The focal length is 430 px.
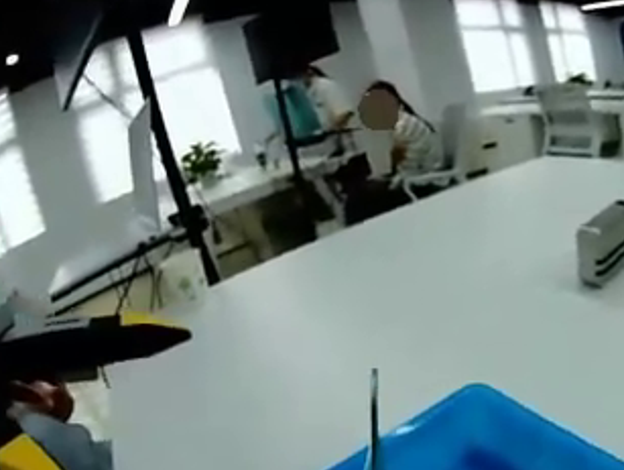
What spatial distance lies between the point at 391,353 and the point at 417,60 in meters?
3.85

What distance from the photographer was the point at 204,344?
0.53 metres

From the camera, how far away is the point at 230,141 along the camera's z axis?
172.09 inches

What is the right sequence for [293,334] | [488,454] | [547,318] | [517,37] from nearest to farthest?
1. [488,454]
2. [547,318]
3. [293,334]
4. [517,37]

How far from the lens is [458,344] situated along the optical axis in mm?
370

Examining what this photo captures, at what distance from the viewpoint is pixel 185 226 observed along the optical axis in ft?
2.95

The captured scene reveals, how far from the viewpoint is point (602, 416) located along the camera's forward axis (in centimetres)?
22.5

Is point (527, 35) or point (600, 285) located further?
point (527, 35)

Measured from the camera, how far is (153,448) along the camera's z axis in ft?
1.13

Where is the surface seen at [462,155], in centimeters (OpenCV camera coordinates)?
(78.2, -43.6, 215.2)

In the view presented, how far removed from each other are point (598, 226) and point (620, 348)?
142mm

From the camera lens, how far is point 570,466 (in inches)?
6.51

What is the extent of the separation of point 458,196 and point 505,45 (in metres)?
5.57

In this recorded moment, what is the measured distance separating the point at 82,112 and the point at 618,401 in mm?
4423

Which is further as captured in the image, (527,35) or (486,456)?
(527,35)

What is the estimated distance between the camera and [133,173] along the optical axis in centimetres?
98.1

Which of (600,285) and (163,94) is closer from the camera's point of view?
(600,285)

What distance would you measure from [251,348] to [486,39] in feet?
19.28

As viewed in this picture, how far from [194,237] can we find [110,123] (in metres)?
3.54

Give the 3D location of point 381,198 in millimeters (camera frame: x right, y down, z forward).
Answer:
(376, -204, 2341)

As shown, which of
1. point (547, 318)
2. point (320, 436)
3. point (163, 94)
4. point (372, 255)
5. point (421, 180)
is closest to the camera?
point (320, 436)

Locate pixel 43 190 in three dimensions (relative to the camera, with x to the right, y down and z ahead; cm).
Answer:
(-260.4, -51.1, 356.4)

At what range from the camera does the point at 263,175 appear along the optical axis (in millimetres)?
2505
